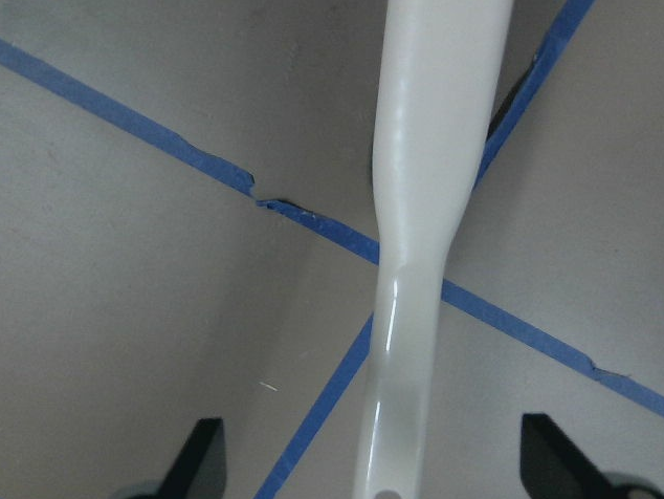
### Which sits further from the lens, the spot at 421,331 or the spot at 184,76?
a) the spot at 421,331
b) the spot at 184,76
b

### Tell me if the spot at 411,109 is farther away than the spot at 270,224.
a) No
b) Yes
a

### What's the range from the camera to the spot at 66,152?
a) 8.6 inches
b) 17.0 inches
a

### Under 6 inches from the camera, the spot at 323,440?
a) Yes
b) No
b

